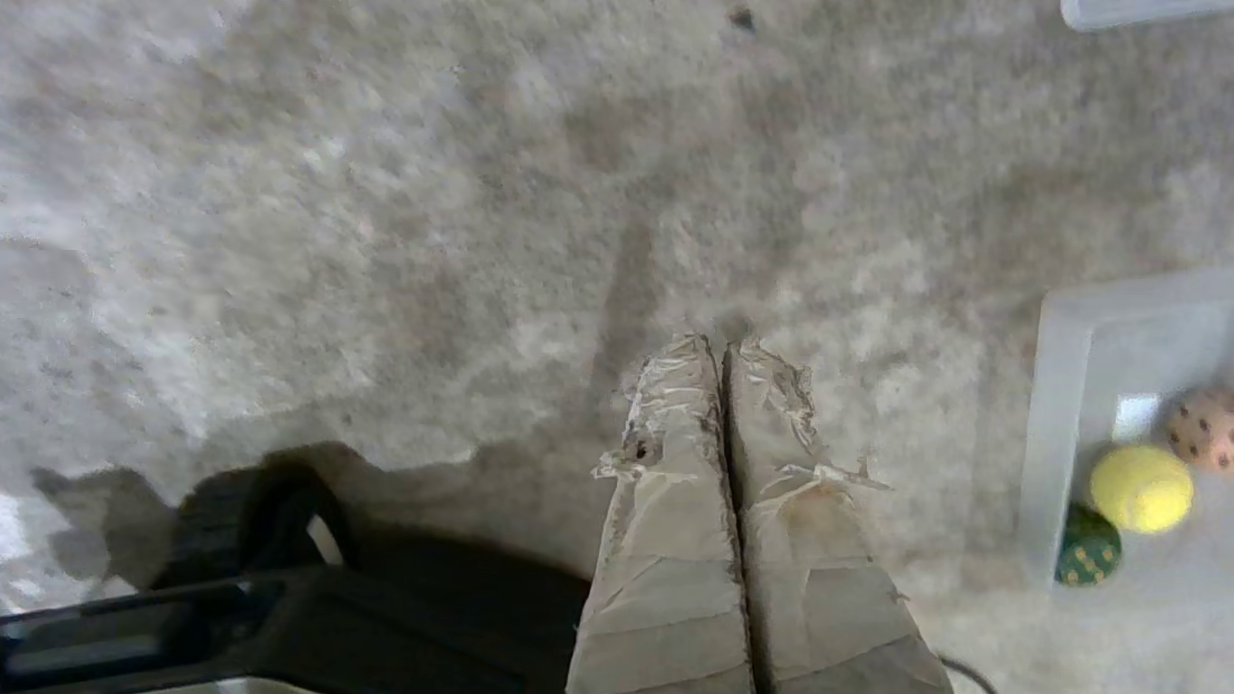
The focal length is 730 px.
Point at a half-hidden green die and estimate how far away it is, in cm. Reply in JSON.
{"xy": [1086, 547], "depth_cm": 56.3}
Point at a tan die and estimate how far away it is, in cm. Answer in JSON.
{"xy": [1224, 427], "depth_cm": 51.6}
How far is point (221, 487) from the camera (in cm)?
51.4
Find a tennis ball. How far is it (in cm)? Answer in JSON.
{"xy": [1141, 489], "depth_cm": 53.6}
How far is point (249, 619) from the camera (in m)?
0.386
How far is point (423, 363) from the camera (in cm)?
54.4
